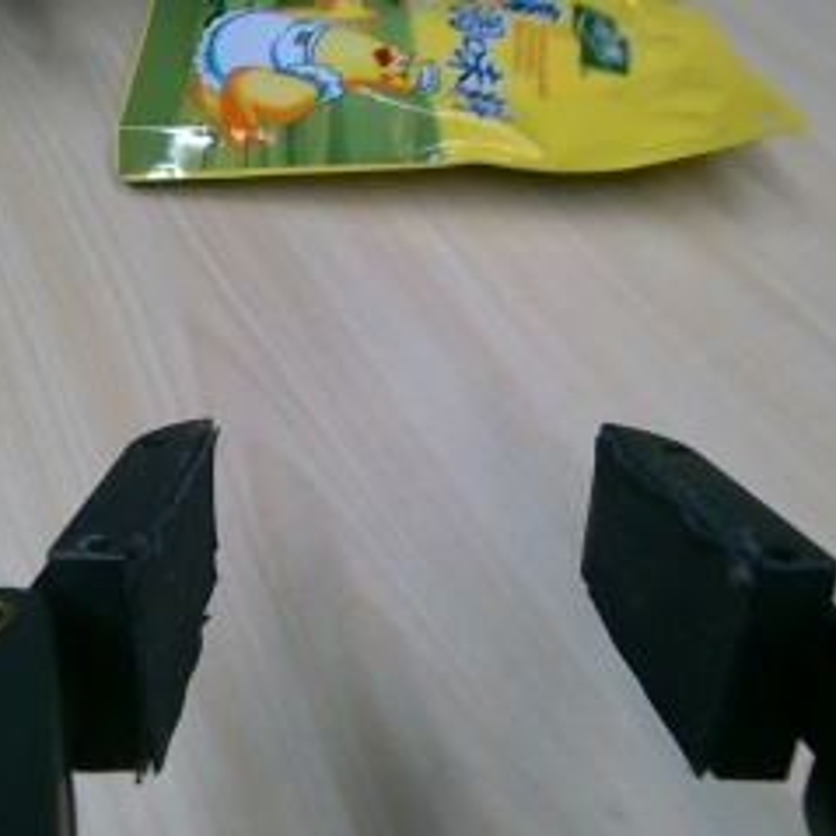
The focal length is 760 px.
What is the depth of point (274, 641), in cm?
15.9
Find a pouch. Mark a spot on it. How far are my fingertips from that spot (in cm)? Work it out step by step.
Where the fingertips would meet: at (387, 463), depth: about 11.2 cm
Pouch: at (445, 89), depth: about 23.6 cm
Forward = object depth - fingertip depth = 23.6 - 11.2 = 12.4 cm
Right of the fingertips: about 2.8 cm
Down from the fingertips: about -10.9 cm
Distance = sqrt(forward^2 + right^2 + down^2) = sqrt(12.4^2 + 2.8^2 + (-10.9)^2) = 16.7 cm
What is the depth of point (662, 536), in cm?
8.3
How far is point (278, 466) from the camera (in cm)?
18.3
